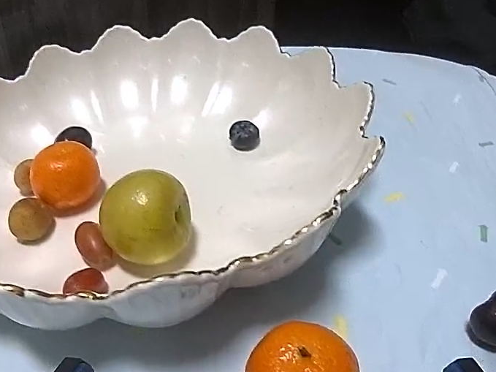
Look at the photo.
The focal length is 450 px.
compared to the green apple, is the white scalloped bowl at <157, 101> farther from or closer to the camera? Farther
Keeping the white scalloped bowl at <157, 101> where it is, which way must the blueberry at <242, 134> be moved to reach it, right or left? Left
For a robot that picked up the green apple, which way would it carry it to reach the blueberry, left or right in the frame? Right
